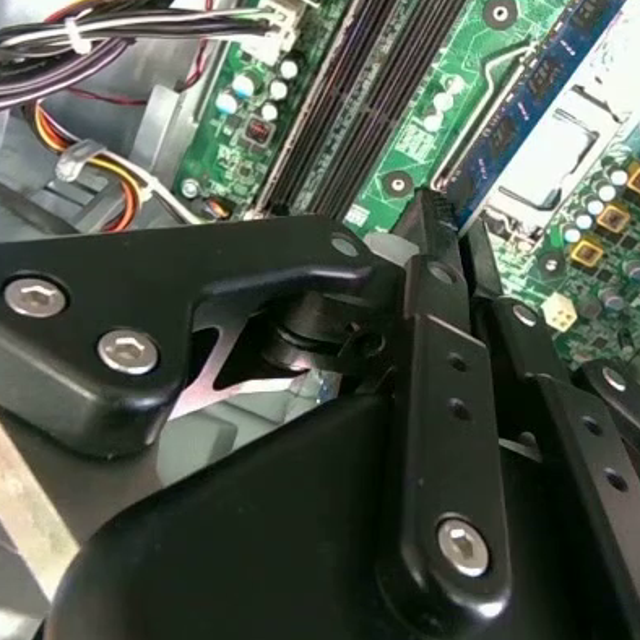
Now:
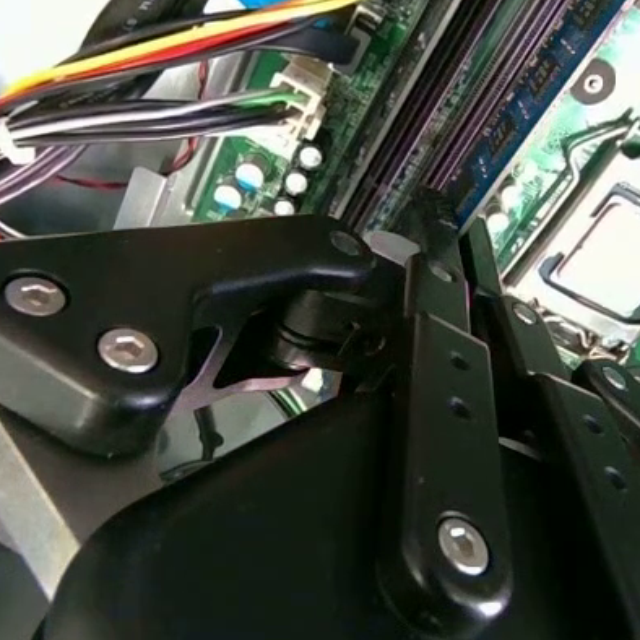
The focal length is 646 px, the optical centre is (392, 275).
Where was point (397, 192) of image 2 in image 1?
[356, 102]
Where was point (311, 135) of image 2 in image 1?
[287, 48]
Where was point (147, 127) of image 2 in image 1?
[171, 27]
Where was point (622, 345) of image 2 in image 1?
[538, 230]
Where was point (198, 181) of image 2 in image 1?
[204, 95]
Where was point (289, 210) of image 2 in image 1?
[273, 116]
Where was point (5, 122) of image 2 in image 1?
[74, 20]
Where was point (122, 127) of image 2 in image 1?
[154, 26]
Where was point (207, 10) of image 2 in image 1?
out of view
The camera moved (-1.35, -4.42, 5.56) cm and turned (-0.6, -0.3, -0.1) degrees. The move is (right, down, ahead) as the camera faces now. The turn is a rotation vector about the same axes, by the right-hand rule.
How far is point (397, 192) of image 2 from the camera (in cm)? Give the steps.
In image 1: (356, 102)
Lens distortion: small
With the camera's turn undone = (356, 102) rotated by (0.6, 0.3, 0.1) degrees = (360, 95)
Shift in y = 95 - 192 = -97 px
Pixels from centre = 95 - 275 = -180 px
Depth = (focal length × move down - pixels from centre × move ahead) / shift = (646 × (-4.42) - (-180) × 5.56) / (-97) = (-2855.32 - (-1000.8)) / (-97) = -1854.52 / (-97) = 19.1 cm
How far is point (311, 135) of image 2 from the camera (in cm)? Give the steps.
In image 1: (287, 48)
Lens distortion: small
With the camera's turn undone = (287, 48) rotated by (0.6, 0.3, 0.1) degrees = (290, 40)
Shift in y = 40 - 135 = -95 px
Pixels from centre = 40 - 275 = -235 px
Depth = (focal length × move down - pixels from centre × move ahead) / shift = (646 × (-4.42) - (-235) × 5.56) / (-95) = (-2855.32 - (-1306.6)) / (-95) = -1548.72 / (-95) = 16.3 cm
